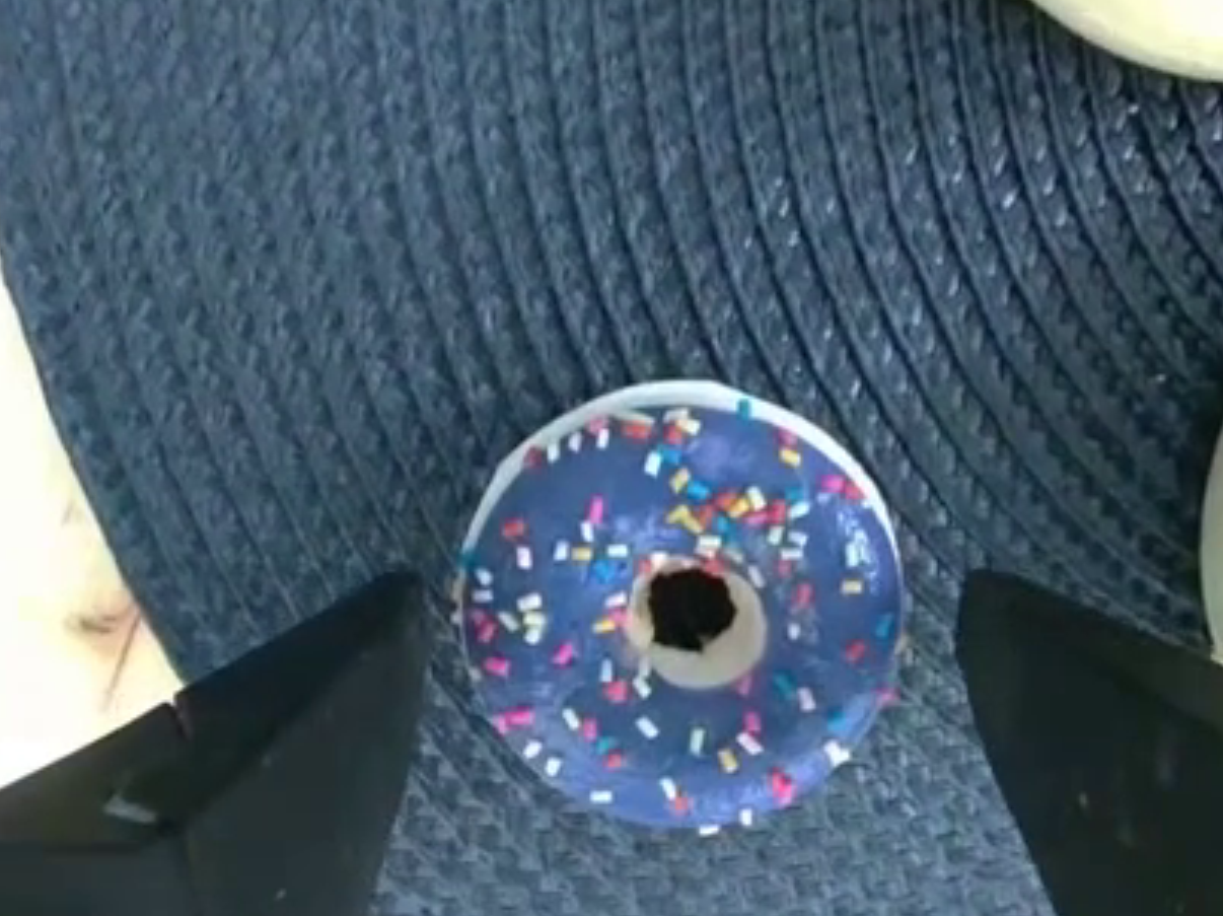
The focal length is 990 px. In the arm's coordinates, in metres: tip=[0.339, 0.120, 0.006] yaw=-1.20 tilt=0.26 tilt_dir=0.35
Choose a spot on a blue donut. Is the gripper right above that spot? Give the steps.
Blue donut: pixel (682, 601)
Spot straight below the gripper: (712, 621)
Offset right in the image ~ -0.004 m
Offset up in the image ~ 0.001 m
Image right, in the arm's axes = (cos(yaw), sin(yaw)) = (cos(-1.20), sin(-1.20)) = (0.362, -0.932)
Image up, in the arm's axes = (-sin(yaw), cos(yaw)) = (0.932, 0.362)
Move = offset right * image right + offset up * image up = -0.004 * (0.362, -0.932) + 0.001 * (0.932, 0.362) = (-0.001, 0.004) m
New position = tip + move = (0.339, 0.120) + (-0.001, 0.004) = (0.338, 0.124) m
Distance to move = sqrt((-0.001)**2 + 0.004**2) = 0.004 m
Lined up (within 0.02 m)? 0.004 < 0.02, so yes
